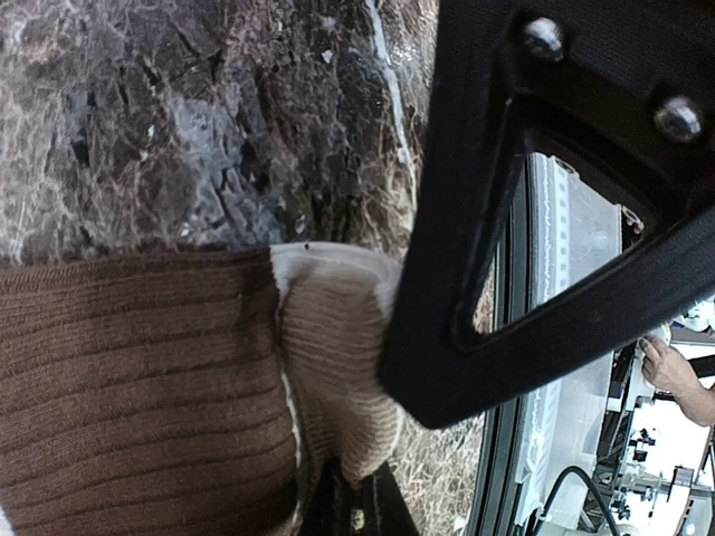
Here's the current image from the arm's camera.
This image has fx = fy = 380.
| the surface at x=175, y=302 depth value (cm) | 6.5 |
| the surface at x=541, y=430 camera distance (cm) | 22.3 |
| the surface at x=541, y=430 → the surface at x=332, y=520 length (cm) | 21.7 |
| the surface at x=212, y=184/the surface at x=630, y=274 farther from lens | surface at x=212, y=184 |
